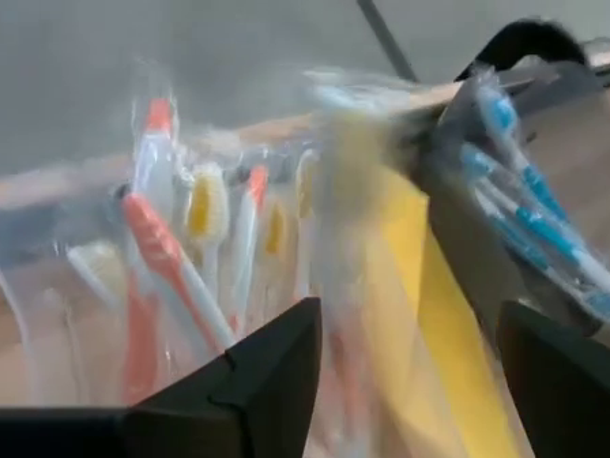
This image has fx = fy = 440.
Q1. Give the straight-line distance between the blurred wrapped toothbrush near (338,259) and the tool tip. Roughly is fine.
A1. About 4 inches straight-line.

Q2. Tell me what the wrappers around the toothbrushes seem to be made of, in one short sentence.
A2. The wrappers seem to be made of clear, thin plastic.

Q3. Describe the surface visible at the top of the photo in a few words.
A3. Grey surface with a dark line

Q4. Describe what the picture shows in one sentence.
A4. A dark gripper reaches toward toothbrushes in clear plastic wrappers, with orange and white ones on the left, something yellow in the middle, and blue and white ones on the right.

